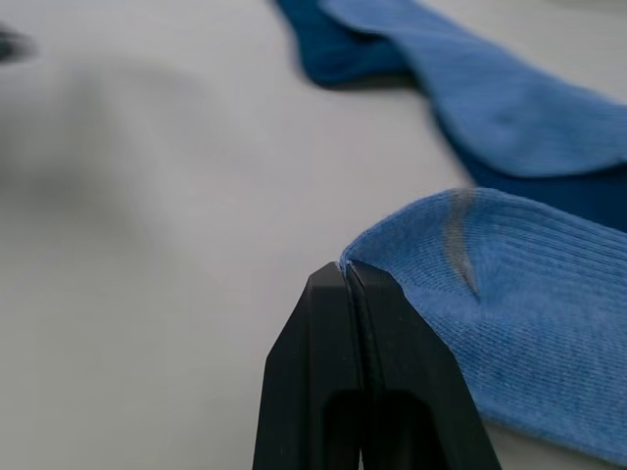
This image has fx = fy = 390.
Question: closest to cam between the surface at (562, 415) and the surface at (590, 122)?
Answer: The surface at (562, 415)

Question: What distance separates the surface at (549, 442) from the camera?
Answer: 9.0cm

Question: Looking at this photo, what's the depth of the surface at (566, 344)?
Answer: 9.7cm

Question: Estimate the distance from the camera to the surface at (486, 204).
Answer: 12.0cm

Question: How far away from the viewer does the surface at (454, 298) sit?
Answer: 10.7cm

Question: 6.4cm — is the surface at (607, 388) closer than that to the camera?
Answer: No

